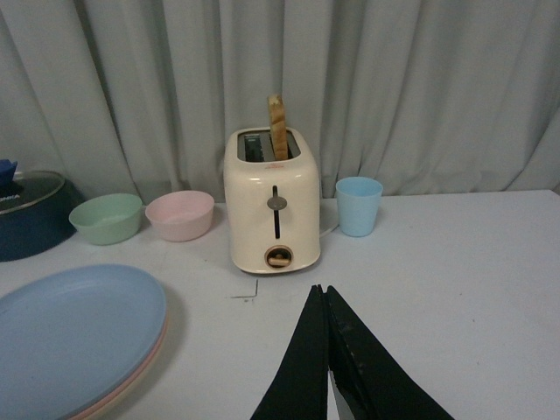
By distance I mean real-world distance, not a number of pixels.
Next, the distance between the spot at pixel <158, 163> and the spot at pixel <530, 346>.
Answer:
Looks like 63 cm.
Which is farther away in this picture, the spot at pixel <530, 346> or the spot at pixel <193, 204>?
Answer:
The spot at pixel <193, 204> is farther.
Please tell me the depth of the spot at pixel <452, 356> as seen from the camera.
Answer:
The camera is 39 cm from the spot at pixel <452, 356>.
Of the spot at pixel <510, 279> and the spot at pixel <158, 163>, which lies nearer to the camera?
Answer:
The spot at pixel <510, 279>, it seems.
